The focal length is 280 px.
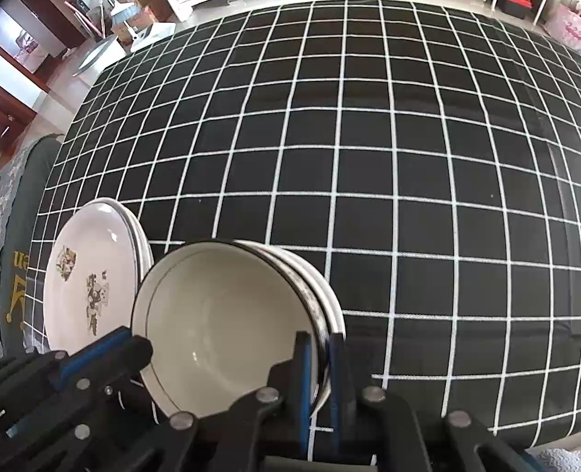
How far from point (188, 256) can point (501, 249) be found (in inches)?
8.99

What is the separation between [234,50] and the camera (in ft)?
1.057

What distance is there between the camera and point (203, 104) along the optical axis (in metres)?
0.297

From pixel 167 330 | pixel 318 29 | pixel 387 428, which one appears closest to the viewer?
pixel 387 428

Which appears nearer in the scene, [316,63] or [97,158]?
[316,63]

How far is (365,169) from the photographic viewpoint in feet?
0.745

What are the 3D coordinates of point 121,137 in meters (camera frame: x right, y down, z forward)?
(-0.237, -0.142, 0.324)

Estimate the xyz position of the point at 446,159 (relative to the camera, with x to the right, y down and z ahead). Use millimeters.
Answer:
(135, -72, 214)

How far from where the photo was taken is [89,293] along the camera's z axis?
0.235 metres

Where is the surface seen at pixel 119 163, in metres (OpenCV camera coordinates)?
(-0.224, -0.100, 0.308)

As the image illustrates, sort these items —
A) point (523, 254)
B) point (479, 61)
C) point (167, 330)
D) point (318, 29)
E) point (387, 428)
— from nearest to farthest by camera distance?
point (387, 428) → point (167, 330) → point (523, 254) → point (479, 61) → point (318, 29)

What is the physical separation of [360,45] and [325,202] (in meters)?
0.221

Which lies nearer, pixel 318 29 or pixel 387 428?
pixel 387 428

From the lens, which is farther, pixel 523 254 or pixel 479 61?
pixel 479 61

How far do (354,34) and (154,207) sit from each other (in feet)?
1.035

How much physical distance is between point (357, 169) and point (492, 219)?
4.92 inches

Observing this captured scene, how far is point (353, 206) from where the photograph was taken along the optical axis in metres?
0.220

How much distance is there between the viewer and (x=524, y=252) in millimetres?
176

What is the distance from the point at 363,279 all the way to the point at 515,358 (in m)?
0.148

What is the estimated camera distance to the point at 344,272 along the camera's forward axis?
0.207 metres

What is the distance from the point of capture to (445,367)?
6.62 inches

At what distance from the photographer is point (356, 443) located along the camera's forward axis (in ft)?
0.192

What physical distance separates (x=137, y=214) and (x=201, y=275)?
0.183 metres
